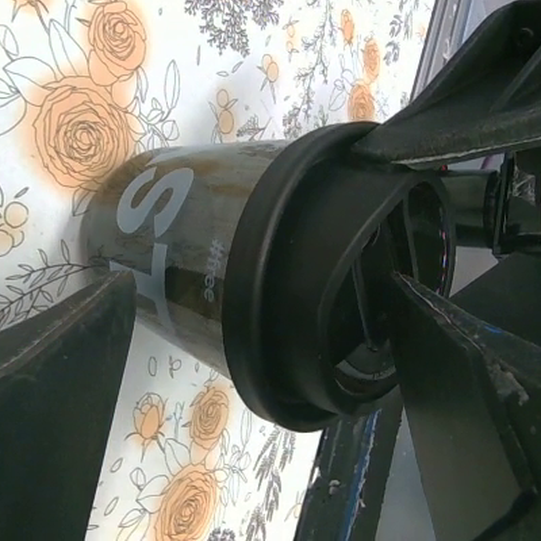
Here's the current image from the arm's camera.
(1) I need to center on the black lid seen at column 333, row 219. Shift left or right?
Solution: Right
